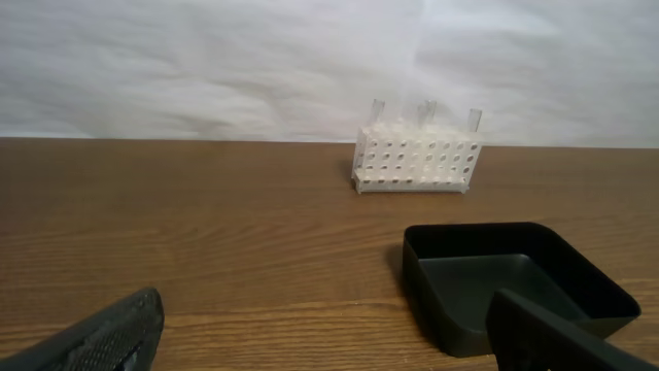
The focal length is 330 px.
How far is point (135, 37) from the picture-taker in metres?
0.507

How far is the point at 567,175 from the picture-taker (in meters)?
0.623

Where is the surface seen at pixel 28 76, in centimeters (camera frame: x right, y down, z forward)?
(-45.7, -17.0, 51.1)

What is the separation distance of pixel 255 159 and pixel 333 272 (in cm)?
27.9

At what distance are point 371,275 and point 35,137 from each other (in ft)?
1.972

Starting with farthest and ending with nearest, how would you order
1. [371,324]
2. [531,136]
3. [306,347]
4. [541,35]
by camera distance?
1. [531,136]
2. [541,35]
3. [371,324]
4. [306,347]

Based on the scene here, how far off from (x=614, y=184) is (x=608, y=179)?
0.018 m

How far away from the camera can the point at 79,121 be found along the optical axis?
557 millimetres

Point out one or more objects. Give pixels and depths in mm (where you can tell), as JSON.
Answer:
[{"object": "tray", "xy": [512, 284]}, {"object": "rack", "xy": [416, 161], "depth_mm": 488}, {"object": "white backdrop", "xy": [206, 62], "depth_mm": 542}]

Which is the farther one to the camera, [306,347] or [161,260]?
[161,260]

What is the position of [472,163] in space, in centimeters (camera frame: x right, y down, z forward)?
(22.4, -3.5, 50.1)

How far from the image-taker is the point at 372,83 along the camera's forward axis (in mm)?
605

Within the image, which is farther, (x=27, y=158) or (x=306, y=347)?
(x=27, y=158)

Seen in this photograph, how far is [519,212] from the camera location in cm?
49.3

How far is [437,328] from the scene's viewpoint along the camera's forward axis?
0.288m

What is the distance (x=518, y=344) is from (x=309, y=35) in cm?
55.1

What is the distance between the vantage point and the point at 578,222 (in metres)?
0.486

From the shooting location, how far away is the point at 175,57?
530mm
